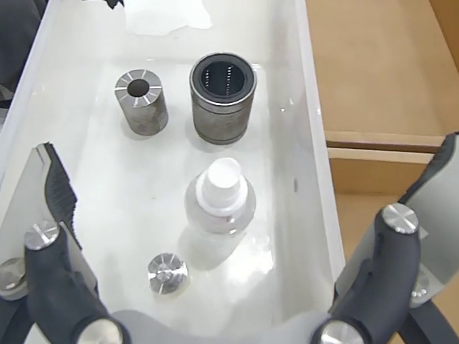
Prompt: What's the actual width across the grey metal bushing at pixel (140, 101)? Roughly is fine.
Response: 4 cm

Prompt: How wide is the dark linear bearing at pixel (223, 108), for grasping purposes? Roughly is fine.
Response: 5 cm

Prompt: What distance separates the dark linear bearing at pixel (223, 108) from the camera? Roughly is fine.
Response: 24 cm

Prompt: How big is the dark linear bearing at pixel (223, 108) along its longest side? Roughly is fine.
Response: 8 cm

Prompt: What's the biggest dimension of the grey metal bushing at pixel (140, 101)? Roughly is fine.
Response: 6 cm

